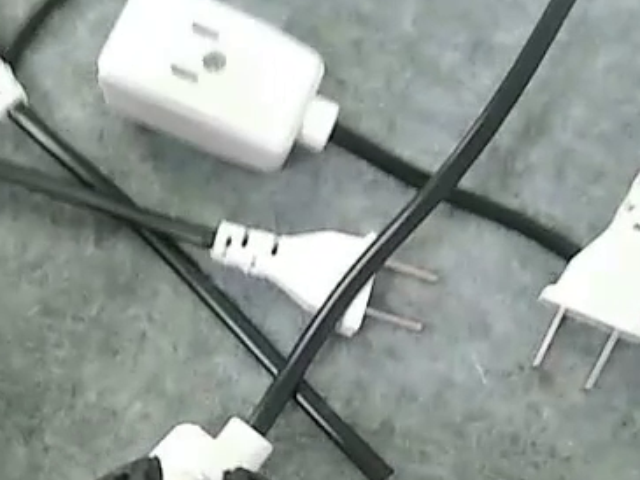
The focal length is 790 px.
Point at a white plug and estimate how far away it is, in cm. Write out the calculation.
Pixel: (200, 72)
Endpoints: (113, 31), (330, 133)
Size in the image = sqrt((330 - 113)^2 + (133 - 31)^2) = 240 px
True size ≈ 5.4 cm
Depth = focal length * true size / size in the image = 790 * 5.4 / 240 = 17.8 cm
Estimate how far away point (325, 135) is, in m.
0.18
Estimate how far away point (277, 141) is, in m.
0.18
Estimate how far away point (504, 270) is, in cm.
19.1
